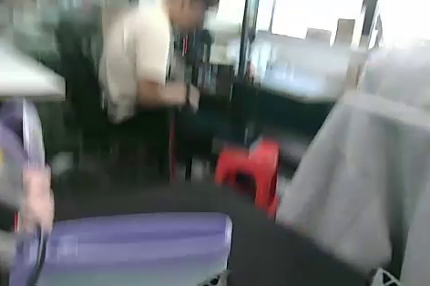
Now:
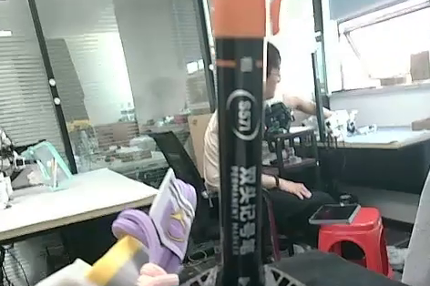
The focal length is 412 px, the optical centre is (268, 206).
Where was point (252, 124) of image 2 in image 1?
moved
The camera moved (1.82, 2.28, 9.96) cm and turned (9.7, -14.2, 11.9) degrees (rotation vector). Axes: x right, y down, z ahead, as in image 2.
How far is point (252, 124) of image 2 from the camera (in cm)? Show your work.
In image 1: it moved, so can't triangulate
Depth by eye ≈ 11.9 cm
